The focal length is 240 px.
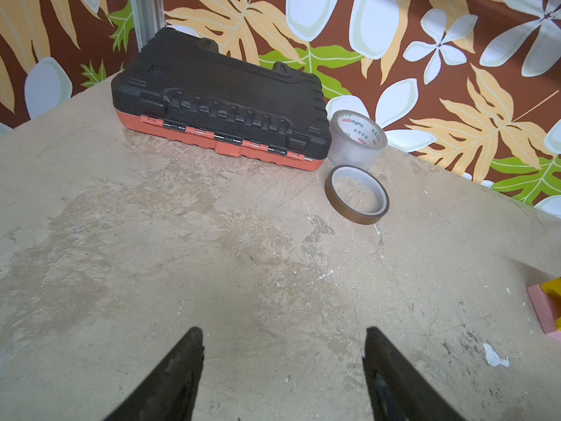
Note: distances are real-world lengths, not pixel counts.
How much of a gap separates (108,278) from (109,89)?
0.880 feet

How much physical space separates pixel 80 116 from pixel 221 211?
8.34 inches

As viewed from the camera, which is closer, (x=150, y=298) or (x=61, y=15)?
(x=150, y=298)

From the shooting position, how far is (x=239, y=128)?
0.285 m

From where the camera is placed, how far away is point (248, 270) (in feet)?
0.767

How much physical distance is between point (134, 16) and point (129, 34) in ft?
0.094

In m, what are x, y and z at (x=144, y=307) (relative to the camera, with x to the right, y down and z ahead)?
(-0.110, 0.073, 0.193)

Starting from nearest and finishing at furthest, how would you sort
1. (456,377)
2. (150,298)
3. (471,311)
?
(150,298) → (456,377) → (471,311)

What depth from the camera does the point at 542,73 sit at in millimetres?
362

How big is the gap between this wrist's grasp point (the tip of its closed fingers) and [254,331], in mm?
121

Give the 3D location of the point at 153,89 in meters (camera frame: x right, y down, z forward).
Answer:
(-0.142, -0.127, 0.266)

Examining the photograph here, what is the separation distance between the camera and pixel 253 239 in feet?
0.839

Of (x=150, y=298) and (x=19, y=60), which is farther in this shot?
(x=19, y=60)

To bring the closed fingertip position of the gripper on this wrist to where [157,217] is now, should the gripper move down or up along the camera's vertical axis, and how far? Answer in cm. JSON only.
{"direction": "up", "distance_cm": 4.3}

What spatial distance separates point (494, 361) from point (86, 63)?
0.651 m

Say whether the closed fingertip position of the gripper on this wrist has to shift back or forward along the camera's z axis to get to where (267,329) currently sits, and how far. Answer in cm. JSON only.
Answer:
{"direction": "forward", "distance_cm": 11.3}

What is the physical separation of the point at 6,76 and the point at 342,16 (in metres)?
0.457

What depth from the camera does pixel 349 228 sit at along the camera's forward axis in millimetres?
303

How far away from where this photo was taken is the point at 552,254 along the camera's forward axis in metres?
0.392

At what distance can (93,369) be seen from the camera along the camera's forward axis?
16.4cm

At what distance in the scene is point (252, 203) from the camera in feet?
0.933

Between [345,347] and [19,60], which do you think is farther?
[19,60]

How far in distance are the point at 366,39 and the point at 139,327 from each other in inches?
18.92

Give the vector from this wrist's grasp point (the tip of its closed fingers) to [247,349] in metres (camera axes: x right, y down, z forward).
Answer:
(-0.028, 0.056, 0.100)

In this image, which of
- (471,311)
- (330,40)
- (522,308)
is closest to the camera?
(471,311)

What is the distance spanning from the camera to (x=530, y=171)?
465 mm

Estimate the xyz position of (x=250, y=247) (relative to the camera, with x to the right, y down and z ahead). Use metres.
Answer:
(-0.031, 0.036, 0.250)
